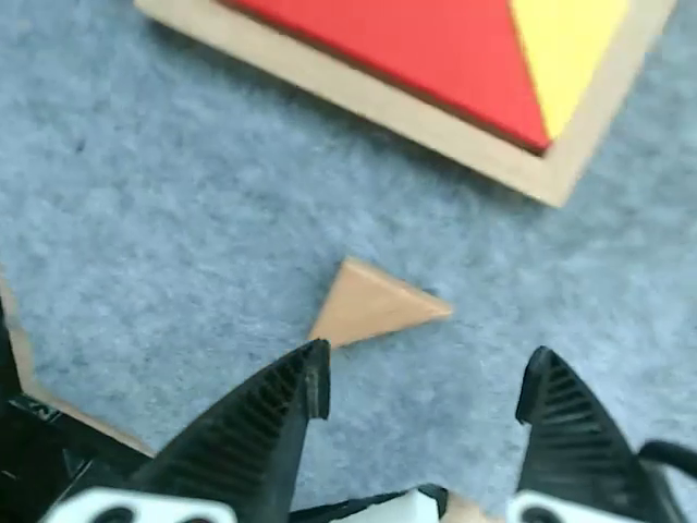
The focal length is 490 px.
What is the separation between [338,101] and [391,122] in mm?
15

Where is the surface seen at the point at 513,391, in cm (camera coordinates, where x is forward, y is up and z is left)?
(15.7, -4.1, -4.9)

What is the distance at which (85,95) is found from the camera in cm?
13.8

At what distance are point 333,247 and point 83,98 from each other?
0.082m

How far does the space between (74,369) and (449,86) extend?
148 mm

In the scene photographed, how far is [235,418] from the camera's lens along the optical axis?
9.5 cm

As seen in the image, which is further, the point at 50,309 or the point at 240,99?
the point at 50,309

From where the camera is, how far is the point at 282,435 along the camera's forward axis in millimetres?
94

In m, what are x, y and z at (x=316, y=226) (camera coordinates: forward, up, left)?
(0.146, 0.011, 0.013)

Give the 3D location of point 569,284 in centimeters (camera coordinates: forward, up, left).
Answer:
(14.6, -0.7, -6.2)

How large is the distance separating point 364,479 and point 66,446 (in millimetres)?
104

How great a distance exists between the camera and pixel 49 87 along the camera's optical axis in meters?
0.138

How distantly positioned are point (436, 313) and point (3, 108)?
138mm

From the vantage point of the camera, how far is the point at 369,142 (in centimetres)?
13.8

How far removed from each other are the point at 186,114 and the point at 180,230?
0.034 m

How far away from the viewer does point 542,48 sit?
0.394 ft

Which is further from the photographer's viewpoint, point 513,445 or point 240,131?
point 513,445

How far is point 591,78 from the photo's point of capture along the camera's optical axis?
0.122 m

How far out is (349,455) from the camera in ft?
0.550

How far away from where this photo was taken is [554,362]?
0.365 ft
